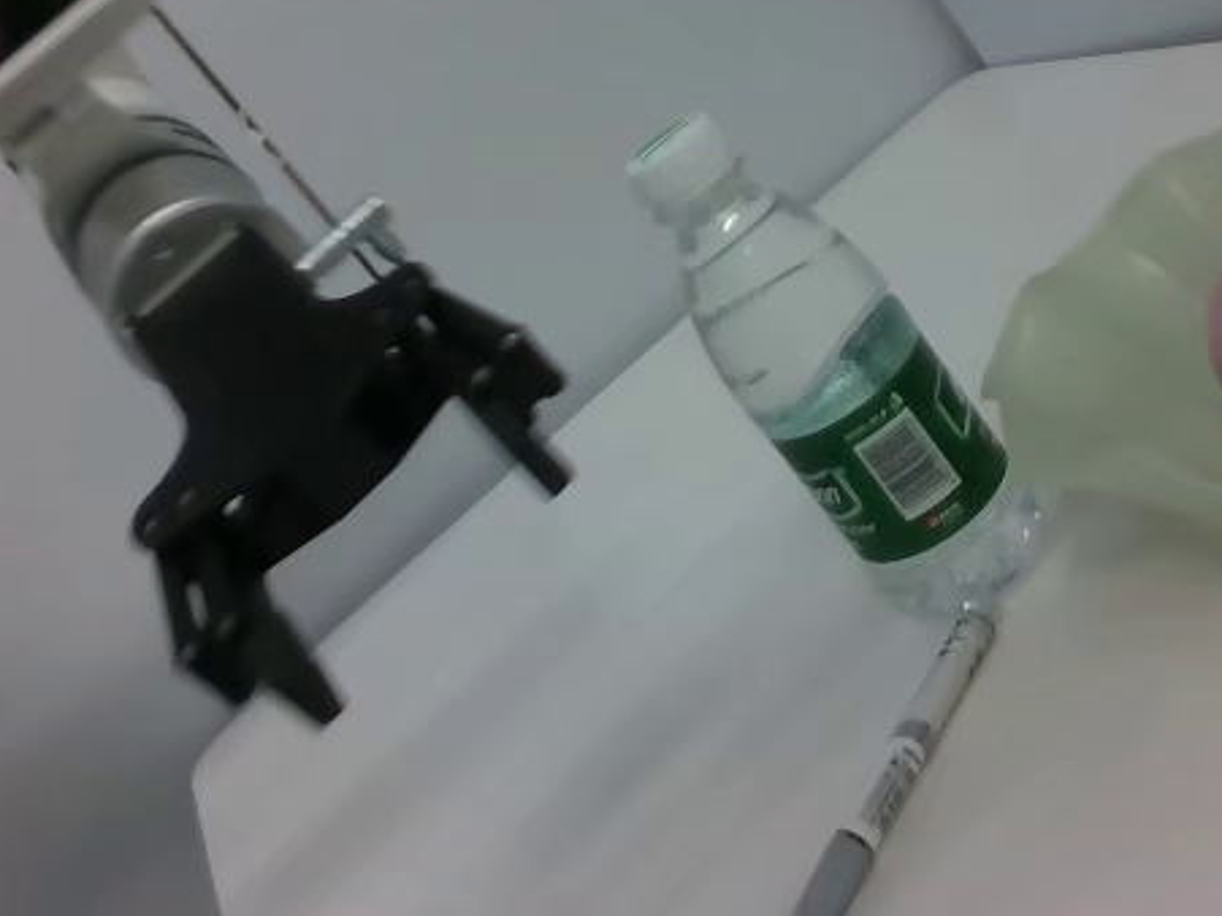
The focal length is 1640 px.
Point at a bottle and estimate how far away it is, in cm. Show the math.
Position in the image: (811, 340)
Edge pixels: (662, 133), (995, 598)
Size in pixels = sqrt((995 - 662)^2 + (598 - 133)^2) = 572 px
Physical size: about 17.9 cm
Distance = focal length * physical size / size in pixels = 1640 * 17.9 / 572 = 51.3 cm
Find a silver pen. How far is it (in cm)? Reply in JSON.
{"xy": [846, 863], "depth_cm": 44.5}
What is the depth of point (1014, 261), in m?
0.722
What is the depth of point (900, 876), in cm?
43.9
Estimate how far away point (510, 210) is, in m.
0.925
